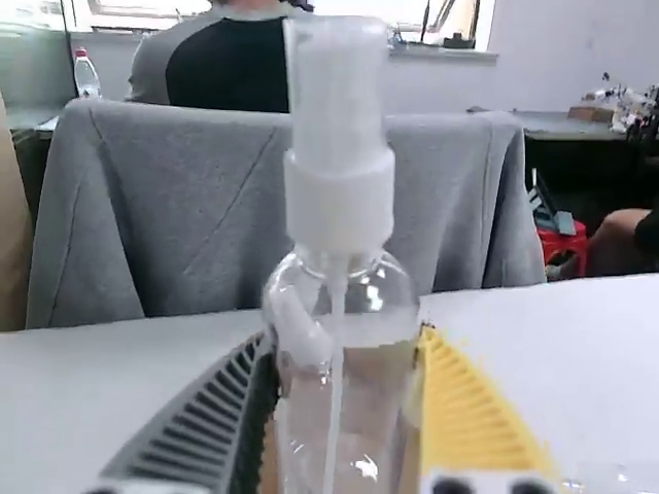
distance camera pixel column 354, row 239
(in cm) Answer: 9.4 centimetres
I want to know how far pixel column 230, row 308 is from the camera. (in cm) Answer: 49.1 centimetres
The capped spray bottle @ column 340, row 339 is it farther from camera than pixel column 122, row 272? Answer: No
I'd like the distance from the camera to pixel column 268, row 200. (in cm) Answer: 44.5 centimetres
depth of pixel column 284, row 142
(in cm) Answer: 42.9 centimetres
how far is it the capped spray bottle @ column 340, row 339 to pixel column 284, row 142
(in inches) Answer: 13.8 inches
